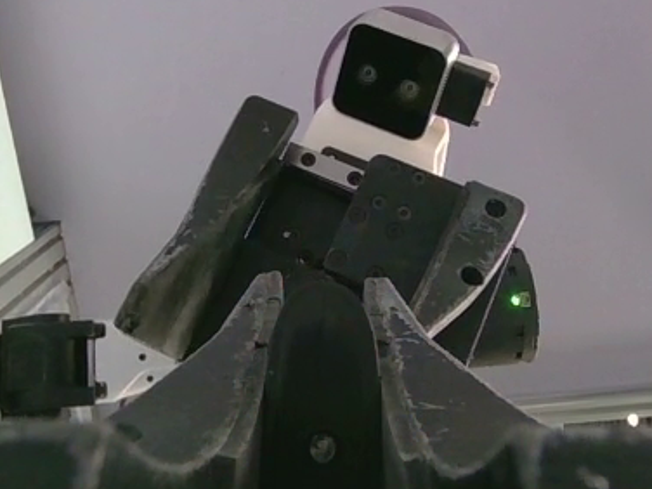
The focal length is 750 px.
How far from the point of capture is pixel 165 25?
2.747ft

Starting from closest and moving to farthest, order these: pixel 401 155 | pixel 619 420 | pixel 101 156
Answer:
pixel 401 155
pixel 101 156
pixel 619 420

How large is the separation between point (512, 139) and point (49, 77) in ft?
1.792

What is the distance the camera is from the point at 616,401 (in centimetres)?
95.2

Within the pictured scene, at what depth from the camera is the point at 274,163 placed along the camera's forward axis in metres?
0.274

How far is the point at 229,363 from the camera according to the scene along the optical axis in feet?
0.330

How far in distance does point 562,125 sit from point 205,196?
0.710m

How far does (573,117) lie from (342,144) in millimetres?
636

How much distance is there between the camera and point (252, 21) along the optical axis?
0.835 meters

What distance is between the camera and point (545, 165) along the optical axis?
882 mm

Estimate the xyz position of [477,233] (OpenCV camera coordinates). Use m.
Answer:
(0.053, -0.004, 0.259)

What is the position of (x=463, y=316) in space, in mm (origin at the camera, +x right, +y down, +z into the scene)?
(49, 25, 267)

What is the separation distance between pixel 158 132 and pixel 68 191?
13.4 centimetres

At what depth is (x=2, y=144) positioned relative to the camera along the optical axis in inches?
31.45

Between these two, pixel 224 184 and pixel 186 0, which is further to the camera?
pixel 186 0

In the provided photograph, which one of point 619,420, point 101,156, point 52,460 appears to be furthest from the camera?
point 619,420

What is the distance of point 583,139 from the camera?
87.3 centimetres

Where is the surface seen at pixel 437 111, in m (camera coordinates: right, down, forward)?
(0.045, -0.054, 0.298)

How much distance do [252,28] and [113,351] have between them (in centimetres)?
40.9

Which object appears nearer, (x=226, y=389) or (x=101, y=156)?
(x=226, y=389)

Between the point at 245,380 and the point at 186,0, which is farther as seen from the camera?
the point at 186,0

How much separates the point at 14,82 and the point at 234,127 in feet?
2.240

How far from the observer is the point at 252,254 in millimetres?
275
